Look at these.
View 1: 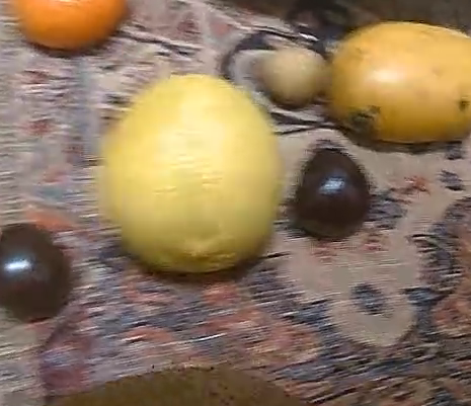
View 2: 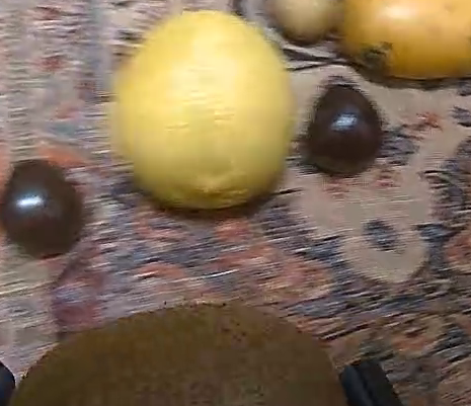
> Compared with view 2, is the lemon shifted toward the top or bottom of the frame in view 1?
Bottom
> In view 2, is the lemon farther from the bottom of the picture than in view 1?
Yes
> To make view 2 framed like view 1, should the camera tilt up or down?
Up
